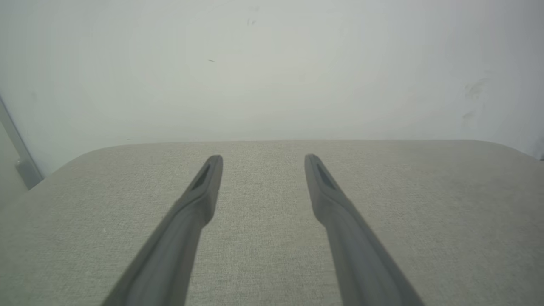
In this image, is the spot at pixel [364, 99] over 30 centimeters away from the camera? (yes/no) Yes.
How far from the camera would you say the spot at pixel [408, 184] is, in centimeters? 33.9 centimeters.
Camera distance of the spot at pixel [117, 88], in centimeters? 56.9 centimeters.
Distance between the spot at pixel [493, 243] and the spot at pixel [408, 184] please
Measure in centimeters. 12.3 centimeters.
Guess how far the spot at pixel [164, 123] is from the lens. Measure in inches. 24.6 inches.
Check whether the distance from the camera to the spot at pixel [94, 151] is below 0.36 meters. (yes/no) No.
